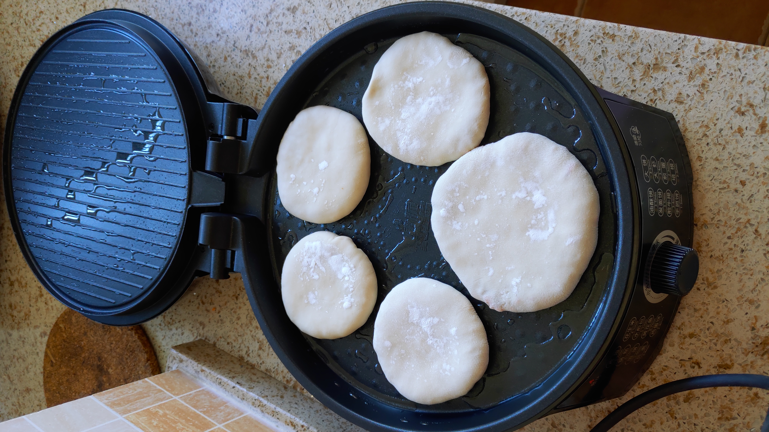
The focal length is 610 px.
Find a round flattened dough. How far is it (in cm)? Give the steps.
Location: (517, 221)
Opposite edges: (506, 137), (529, 310)
Size in the image = sqrt((529 - 506)^2 + (310 - 137)^2) = 175 px
Actual size ≈ 12.6 cm
Depth = focal length * actual size / size in the image = 610 * 12.6 / 175 = 43.9 cm
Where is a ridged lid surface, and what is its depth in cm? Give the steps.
Location: (100, 167)
Opposite edges: (98, 27), (102, 308)
Size in the image = sqrt((102 - 98)^2 + (308 - 27)^2) = 281 px
Actual size ≈ 30.5 cm
Depth = focal length * actual size / size in the image = 610 * 30.5 / 281 = 66.2 cm
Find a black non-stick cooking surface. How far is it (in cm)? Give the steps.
Location: (415, 240)
Opposite edges: (455, 37), (458, 409)
Size in the image = sqrt((458 - 455)^2 + (409 - 37)^2) = 372 px
Actual size ≈ 28.5 cm
Depth = focal length * actual size / size in the image = 610 * 28.5 / 372 = 46.7 cm
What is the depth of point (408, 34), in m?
0.50
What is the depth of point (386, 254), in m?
0.52
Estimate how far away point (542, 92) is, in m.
0.45
